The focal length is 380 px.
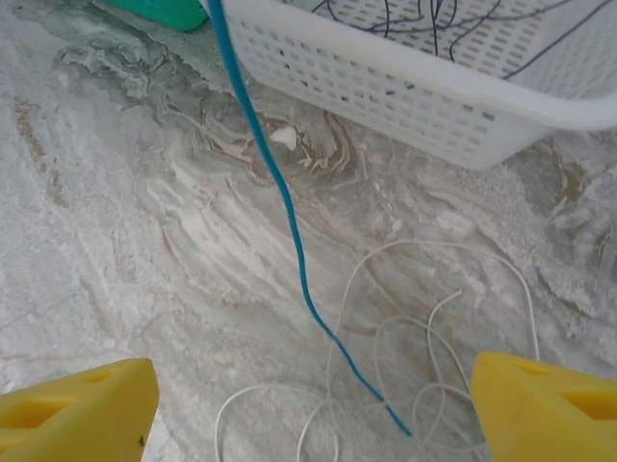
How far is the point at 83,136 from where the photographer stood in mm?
288

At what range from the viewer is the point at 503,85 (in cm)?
15.3

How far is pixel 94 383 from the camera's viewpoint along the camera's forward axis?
7.8 centimetres

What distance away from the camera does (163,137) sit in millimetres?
283

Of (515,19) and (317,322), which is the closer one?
(317,322)

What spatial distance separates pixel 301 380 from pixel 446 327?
3.50 inches

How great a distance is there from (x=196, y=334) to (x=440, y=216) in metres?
0.170

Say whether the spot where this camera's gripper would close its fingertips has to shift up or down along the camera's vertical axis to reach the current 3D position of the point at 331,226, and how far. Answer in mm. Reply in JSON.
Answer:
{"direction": "up", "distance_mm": 39}

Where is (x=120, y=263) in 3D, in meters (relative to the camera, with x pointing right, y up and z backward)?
(-0.123, -0.021, -0.244)

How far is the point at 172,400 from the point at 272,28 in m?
0.203

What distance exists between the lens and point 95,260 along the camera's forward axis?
24.5 cm

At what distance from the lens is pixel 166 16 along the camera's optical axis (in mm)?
314

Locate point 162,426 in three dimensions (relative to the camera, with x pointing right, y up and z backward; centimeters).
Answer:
(-8.1, -10.7, -20.4)

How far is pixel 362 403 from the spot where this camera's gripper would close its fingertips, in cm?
12.8

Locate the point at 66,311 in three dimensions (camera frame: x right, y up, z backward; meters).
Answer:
(-0.152, -0.050, -0.233)

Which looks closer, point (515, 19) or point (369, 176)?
point (369, 176)

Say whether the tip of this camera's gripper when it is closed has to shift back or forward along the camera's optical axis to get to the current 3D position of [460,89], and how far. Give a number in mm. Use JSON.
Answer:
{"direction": "forward", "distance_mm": 61}

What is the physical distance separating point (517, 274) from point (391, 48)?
6.03 inches

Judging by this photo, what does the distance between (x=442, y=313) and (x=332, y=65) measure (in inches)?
6.14

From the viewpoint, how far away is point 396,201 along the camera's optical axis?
0.251m

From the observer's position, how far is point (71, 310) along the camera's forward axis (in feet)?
0.764

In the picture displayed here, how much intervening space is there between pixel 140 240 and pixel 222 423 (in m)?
0.128

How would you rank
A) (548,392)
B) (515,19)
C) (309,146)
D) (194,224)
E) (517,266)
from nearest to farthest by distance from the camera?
(548,392), (517,266), (194,224), (309,146), (515,19)

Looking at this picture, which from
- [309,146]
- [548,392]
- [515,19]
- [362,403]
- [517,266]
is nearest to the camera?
[548,392]

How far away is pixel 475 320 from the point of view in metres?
0.218

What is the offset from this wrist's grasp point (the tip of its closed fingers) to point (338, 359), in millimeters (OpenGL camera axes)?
(15, -37, -120)

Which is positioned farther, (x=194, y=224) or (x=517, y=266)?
(x=194, y=224)
